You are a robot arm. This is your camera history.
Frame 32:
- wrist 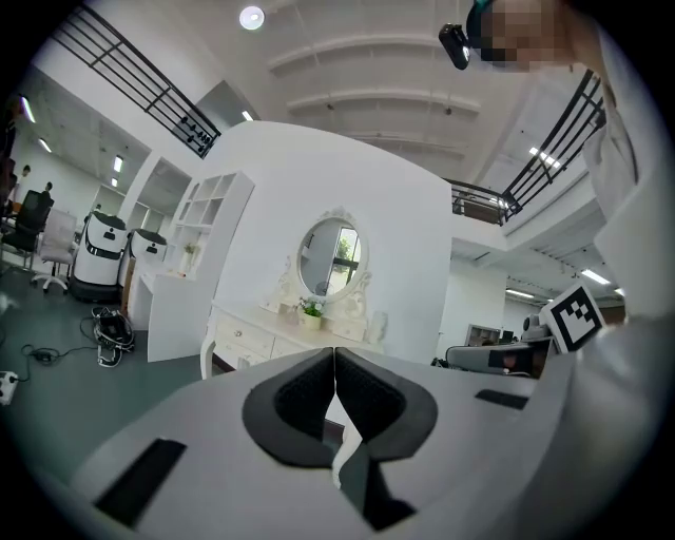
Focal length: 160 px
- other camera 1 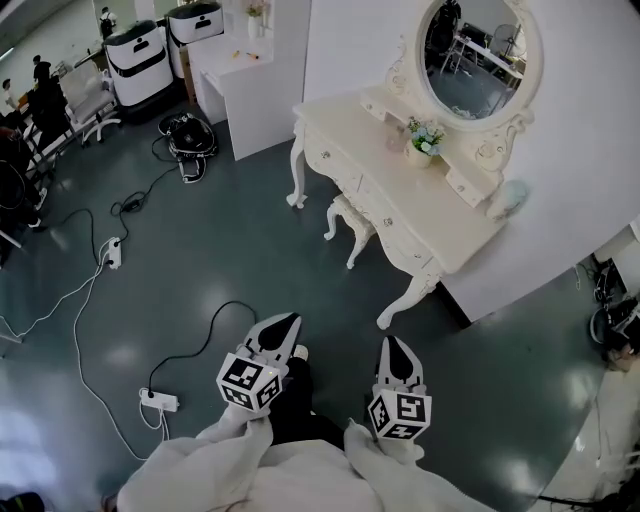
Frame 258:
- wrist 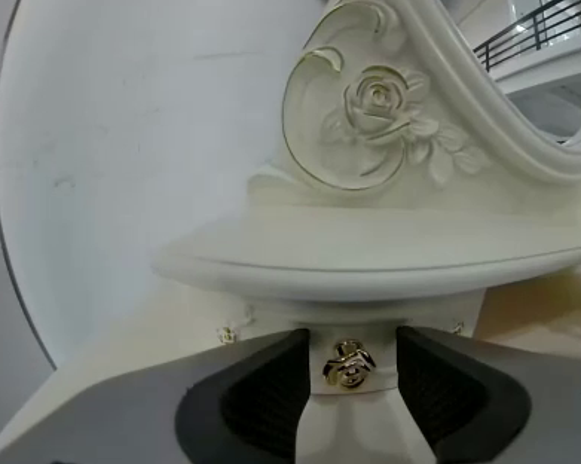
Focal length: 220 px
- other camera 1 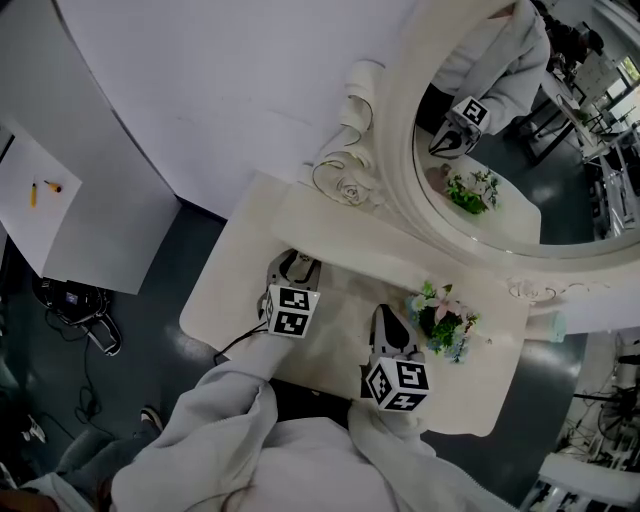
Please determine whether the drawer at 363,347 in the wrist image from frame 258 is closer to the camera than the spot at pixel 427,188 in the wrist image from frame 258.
yes

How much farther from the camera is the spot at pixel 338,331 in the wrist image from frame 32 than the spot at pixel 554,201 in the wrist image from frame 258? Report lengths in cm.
70.8 centimeters

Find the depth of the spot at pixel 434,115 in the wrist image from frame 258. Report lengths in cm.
16.4 centimeters

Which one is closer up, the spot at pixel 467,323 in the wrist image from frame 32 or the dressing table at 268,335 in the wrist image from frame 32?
the dressing table at 268,335 in the wrist image from frame 32

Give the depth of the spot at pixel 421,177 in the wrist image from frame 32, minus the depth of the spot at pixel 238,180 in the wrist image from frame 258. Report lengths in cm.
84.3 centimeters

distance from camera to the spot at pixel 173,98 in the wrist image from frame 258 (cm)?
23.2 centimeters

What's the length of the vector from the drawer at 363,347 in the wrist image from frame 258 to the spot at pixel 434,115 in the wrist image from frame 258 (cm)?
20.4 centimeters

